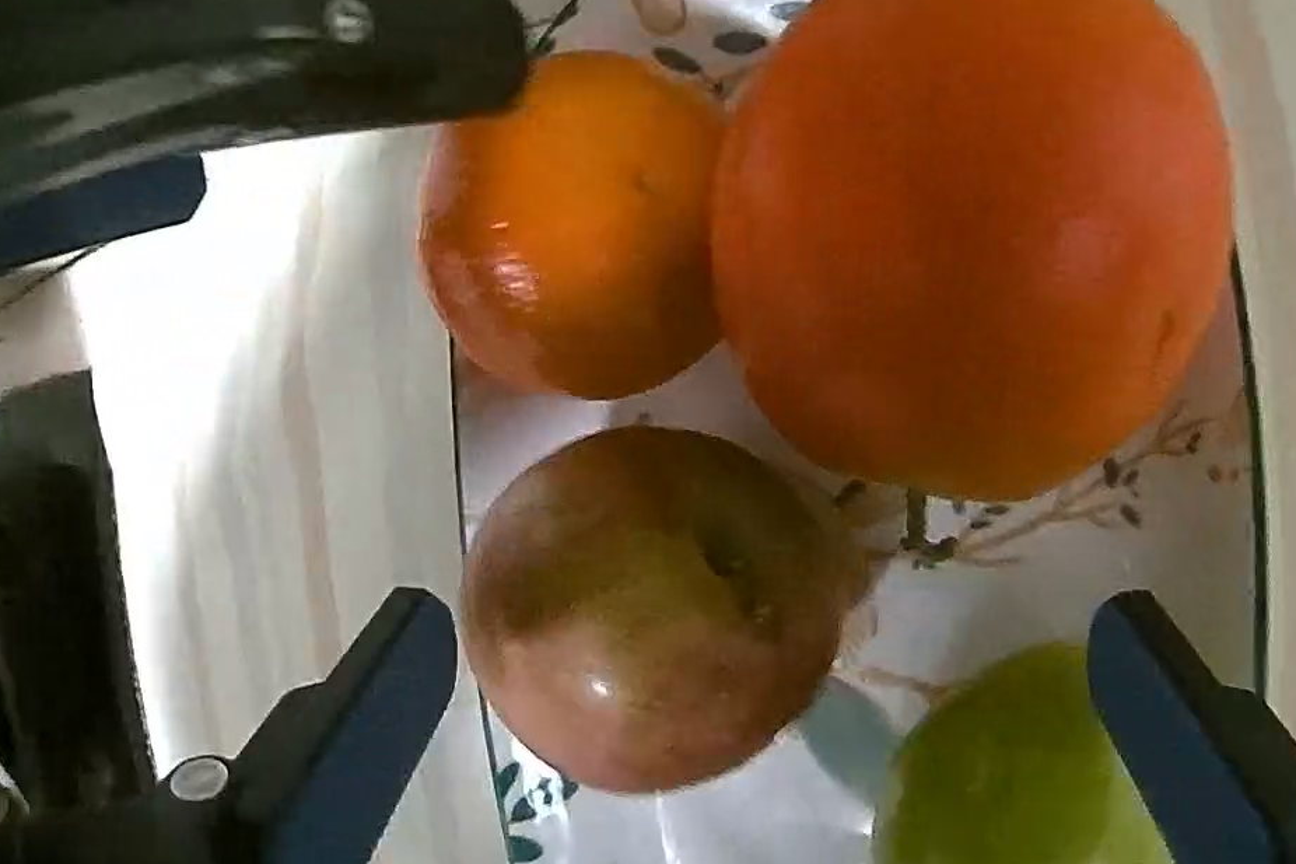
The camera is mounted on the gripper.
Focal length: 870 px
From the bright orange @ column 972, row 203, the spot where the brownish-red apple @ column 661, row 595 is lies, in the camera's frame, 38 mm left, 50 mm down and 21 mm forward.
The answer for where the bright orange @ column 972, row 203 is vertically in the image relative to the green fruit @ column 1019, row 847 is up.
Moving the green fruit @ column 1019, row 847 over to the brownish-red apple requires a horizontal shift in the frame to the left.
